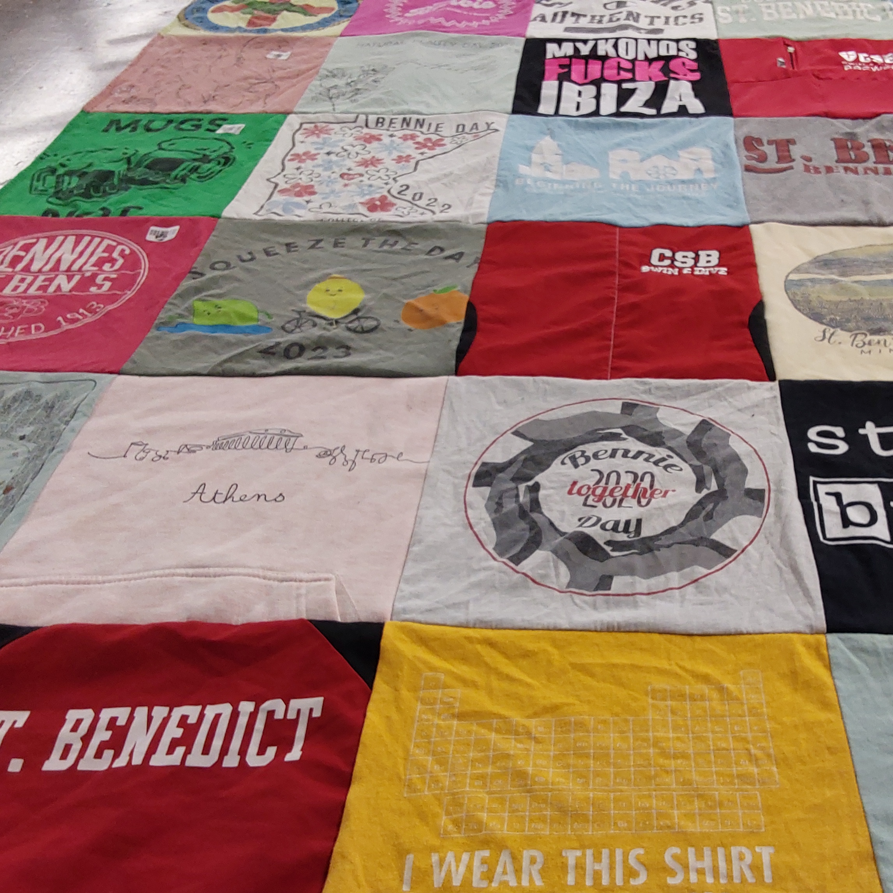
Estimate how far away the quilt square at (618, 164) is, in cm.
140.8
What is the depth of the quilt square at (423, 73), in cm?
168.1
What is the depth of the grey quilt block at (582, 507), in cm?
90.6
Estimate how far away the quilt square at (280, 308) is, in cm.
116.4
